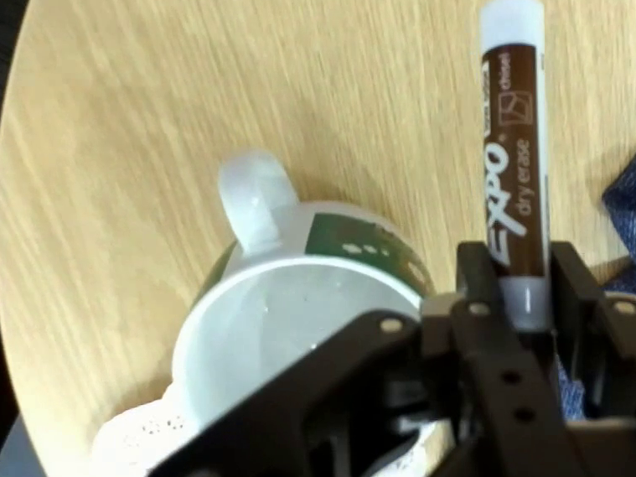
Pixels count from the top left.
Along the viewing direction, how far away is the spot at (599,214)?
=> 12.7 in
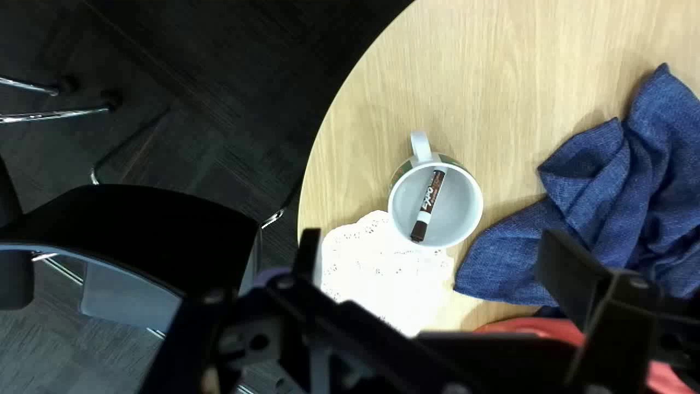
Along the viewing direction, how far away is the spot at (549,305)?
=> 23.7 in
